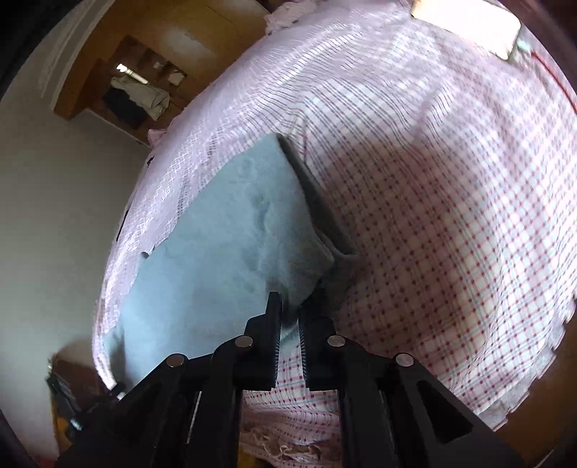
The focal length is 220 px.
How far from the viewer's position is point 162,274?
223 millimetres

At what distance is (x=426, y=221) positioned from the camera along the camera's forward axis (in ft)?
0.31

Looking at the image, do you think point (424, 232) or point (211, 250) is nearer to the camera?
point (424, 232)

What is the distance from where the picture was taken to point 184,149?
0.44 meters

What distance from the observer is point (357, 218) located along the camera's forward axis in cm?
12.0

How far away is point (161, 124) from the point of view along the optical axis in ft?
8.56

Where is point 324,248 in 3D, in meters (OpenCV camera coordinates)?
(0.018, 0.005, 0.110)

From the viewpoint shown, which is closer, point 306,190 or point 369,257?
point 369,257

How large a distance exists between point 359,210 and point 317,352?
0.08m

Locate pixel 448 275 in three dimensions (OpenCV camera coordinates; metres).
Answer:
(0.072, 0.017, 0.080)

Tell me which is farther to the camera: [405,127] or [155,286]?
[155,286]

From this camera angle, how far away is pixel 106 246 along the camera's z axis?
1629mm

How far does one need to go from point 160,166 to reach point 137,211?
0.17 meters

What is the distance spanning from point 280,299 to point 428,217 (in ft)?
0.28

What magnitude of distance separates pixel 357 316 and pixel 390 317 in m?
0.02

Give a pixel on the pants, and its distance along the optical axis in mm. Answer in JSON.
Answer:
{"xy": [224, 245], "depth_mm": 166}

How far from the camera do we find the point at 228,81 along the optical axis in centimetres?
59.3

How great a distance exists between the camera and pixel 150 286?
0.24 meters
